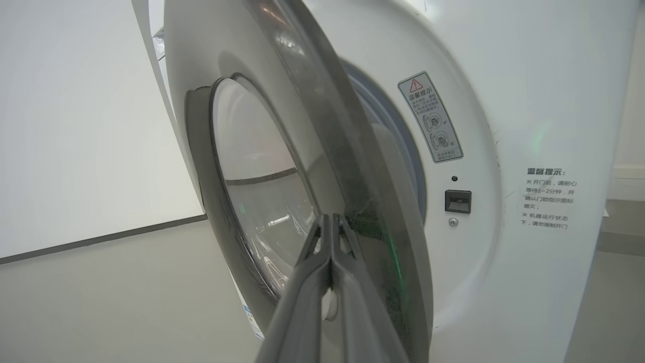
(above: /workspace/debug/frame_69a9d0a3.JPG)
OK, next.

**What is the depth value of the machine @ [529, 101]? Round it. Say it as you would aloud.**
seven inches

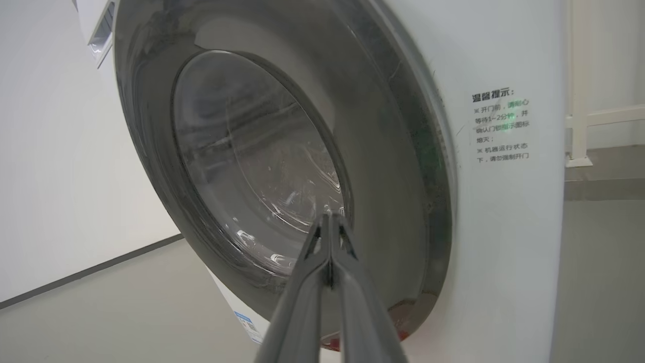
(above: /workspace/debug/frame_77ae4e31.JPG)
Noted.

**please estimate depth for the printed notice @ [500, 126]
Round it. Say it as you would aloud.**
seven inches

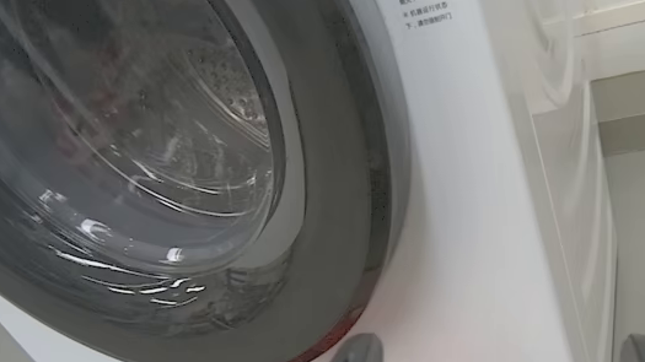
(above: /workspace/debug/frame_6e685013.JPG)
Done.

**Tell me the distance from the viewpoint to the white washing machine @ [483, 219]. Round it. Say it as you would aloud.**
eighteen inches

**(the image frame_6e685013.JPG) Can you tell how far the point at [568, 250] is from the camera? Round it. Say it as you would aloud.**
twenty inches

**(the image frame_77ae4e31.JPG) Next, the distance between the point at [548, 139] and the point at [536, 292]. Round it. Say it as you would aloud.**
six inches

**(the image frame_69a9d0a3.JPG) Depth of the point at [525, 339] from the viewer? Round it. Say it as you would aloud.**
ten inches

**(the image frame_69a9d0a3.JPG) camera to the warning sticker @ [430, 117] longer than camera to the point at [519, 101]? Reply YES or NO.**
YES

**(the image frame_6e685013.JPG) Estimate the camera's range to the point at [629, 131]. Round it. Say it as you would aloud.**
forty-seven inches

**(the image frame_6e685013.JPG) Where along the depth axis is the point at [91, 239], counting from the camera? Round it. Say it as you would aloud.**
twenty-five inches

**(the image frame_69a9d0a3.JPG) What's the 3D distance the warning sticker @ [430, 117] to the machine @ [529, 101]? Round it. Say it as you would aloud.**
three inches

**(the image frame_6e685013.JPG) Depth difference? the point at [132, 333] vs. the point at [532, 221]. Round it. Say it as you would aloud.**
seven inches

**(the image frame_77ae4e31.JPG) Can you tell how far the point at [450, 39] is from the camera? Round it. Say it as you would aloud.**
seven inches

